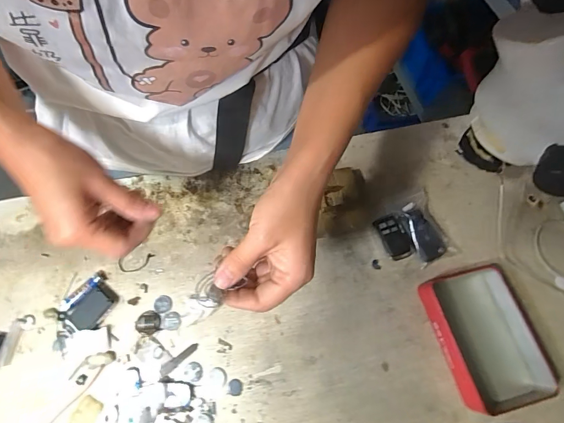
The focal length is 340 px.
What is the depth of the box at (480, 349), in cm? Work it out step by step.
Opposite edges: (461, 270), (518, 409)
Actual size ~ 16.2 cm
Apparent size = sqrt((518 - 461)**2 + (409 - 270)**2) = 150 px
Distance = focal length * actual size / apparent size = 340 * 16.2 / 150 = 36.7 cm
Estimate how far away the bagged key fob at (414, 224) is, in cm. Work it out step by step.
Opposite edges: (400, 207), (429, 264)
Actual size ~ 7.9 cm
Apparent size = sqrt((429 - 400)**2 + (264 - 207)**2) = 64 px
Distance = focal length * actual size / apparent size = 340 * 7.9 / 64 = 42.0 cm
